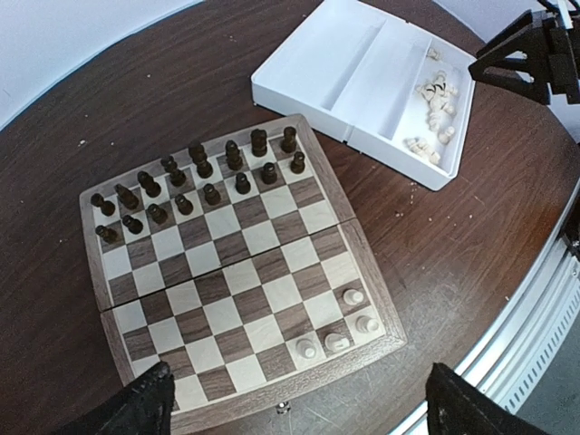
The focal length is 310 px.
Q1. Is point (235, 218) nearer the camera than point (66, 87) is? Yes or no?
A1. Yes

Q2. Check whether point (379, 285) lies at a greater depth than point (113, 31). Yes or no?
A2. No

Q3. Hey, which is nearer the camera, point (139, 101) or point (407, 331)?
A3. Of point (407, 331) and point (139, 101), the one nearer the lens is point (407, 331).

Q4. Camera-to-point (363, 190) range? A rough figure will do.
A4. Point (363, 190) appears at a camera distance of 14 inches.

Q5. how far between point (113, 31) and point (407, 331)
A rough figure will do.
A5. Straight-line distance, point (113, 31) to point (407, 331): 26 inches.

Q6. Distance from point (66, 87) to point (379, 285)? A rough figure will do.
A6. The direct distance between point (379, 285) and point (66, 87) works out to 22 inches.

